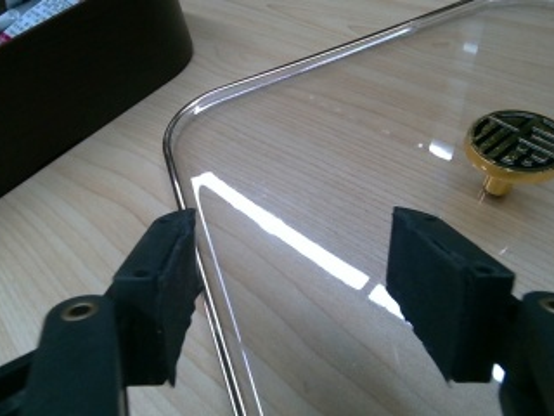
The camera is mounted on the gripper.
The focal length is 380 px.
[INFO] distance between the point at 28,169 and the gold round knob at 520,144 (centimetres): 23
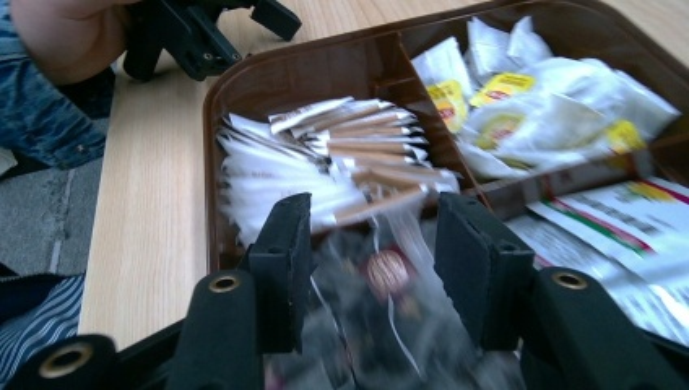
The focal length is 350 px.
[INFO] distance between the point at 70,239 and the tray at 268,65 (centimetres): 111
